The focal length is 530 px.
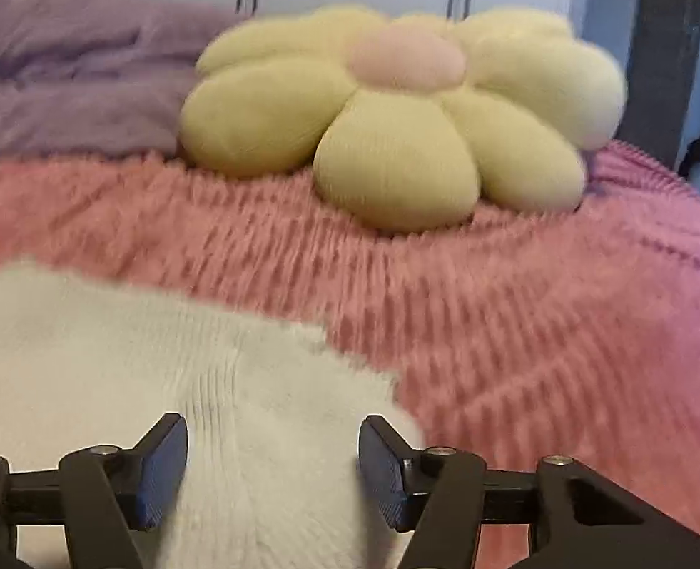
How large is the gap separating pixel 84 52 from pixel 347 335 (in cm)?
73.6

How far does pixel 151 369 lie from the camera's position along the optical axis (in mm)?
207

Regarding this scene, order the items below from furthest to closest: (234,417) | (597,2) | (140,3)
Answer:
(597,2) → (140,3) → (234,417)

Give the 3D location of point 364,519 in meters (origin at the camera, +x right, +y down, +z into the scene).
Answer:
(0.006, 0.067, 0.142)

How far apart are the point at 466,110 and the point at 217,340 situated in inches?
16.88

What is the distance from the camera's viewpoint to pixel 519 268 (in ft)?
1.32

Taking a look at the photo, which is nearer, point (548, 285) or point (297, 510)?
point (297, 510)

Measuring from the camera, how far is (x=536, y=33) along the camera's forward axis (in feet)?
1.97

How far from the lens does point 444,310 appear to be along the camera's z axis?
1.099 feet

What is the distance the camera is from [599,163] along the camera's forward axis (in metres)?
0.74

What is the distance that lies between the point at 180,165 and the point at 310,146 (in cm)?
14.2

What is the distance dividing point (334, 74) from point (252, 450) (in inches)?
19.02

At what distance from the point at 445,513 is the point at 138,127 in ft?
1.92

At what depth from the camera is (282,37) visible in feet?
2.02

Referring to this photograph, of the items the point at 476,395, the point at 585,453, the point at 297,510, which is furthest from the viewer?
the point at 476,395

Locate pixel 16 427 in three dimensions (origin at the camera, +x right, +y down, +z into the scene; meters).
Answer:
(-0.118, 0.051, 0.158)

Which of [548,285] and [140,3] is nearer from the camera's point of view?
[548,285]

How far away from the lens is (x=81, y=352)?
210 mm

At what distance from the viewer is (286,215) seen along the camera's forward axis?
44.8 centimetres

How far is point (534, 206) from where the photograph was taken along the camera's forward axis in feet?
1.66

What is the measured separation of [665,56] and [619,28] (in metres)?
0.54

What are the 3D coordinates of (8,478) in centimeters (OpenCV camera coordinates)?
(-5.9, 3.4, 7.5)

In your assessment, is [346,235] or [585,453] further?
[346,235]
